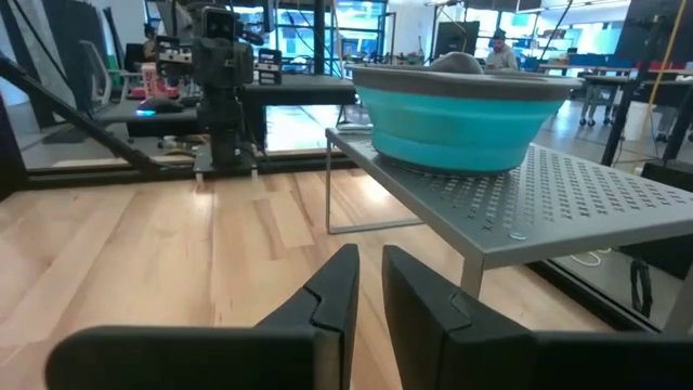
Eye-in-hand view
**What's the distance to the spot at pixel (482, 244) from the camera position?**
It's roughly 7.7 in from the lens.

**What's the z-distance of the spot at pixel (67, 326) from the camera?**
Roughly 12.9 in from the viewpoint.

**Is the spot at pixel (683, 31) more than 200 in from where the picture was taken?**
no

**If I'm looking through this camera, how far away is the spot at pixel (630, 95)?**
Maybe 95.2 in.

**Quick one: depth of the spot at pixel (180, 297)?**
Somewhere near 14.7 in.

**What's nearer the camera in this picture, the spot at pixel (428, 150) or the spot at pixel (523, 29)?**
It's the spot at pixel (428, 150).

